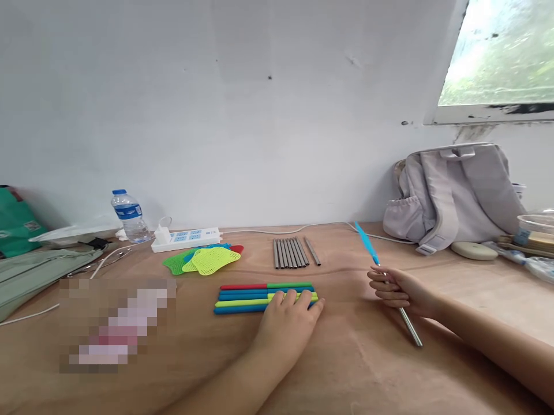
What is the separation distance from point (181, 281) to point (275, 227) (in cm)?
37.1

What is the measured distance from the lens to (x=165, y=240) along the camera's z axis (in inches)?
20.56

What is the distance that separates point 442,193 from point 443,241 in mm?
178

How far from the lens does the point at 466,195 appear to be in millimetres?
562

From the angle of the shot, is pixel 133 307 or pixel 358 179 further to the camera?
pixel 358 179

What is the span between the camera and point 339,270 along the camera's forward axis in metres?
0.42

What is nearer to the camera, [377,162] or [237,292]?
[237,292]

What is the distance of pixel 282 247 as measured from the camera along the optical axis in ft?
1.75

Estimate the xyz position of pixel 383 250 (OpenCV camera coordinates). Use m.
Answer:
(0.303, 0.163, 0.543)

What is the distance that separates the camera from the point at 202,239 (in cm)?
55.9

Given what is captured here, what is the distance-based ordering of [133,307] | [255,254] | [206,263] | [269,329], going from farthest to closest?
[255,254], [206,263], [133,307], [269,329]

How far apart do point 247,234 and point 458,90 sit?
0.91 metres

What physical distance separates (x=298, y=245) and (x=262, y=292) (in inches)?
8.84

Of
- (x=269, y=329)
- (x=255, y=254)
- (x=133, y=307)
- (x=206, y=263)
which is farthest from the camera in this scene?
(x=255, y=254)

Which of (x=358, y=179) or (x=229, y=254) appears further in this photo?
(x=358, y=179)

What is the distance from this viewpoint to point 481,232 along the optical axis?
53.8 cm

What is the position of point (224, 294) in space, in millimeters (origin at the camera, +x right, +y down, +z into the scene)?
(-104, 225, 349)

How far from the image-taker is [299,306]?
0.897 feet

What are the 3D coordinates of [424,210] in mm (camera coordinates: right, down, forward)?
(405, 12, 530)

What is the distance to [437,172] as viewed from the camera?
0.56 metres

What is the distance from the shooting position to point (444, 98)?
0.62m

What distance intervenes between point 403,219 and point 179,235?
675 millimetres

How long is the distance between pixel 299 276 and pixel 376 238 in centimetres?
32.7
